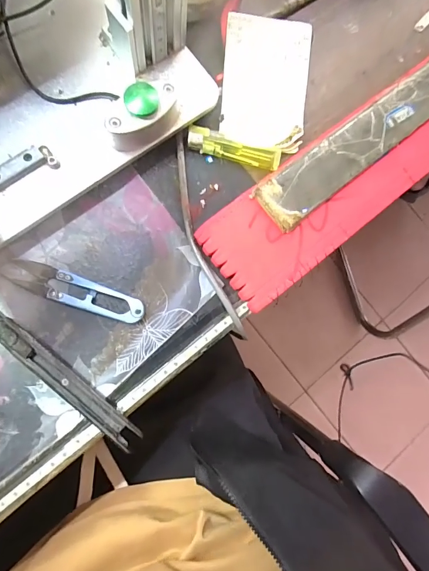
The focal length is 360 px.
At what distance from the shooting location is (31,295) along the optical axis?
0.881 ft

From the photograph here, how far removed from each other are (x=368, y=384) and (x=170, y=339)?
888mm

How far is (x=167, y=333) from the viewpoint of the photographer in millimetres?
276

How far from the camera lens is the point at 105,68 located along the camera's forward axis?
277 mm

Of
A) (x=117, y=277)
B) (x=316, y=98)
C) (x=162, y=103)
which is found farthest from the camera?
(x=316, y=98)

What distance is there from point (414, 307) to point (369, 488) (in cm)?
78.1

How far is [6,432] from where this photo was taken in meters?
0.254

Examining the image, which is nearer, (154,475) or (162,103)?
(162,103)

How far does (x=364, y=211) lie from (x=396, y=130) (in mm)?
77

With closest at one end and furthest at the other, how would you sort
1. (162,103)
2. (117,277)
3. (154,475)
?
1. (162,103)
2. (117,277)
3. (154,475)

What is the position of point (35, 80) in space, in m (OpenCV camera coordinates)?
(-0.131, -0.150, 0.265)

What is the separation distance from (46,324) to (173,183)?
0.480ft

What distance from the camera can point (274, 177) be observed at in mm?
285

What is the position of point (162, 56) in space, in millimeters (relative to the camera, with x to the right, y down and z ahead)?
(-40, -177, 278)

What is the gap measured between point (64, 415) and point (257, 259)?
185mm

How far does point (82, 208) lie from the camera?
0.280 m

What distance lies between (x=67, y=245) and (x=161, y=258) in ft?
0.235

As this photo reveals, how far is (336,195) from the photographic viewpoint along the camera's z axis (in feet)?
0.968

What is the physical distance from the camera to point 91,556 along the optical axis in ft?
1.109

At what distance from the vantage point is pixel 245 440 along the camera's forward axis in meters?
0.386

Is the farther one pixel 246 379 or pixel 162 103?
pixel 246 379

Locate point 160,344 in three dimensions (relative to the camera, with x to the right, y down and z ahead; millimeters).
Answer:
(-41, 45, 274)

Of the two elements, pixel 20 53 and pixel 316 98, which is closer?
pixel 20 53
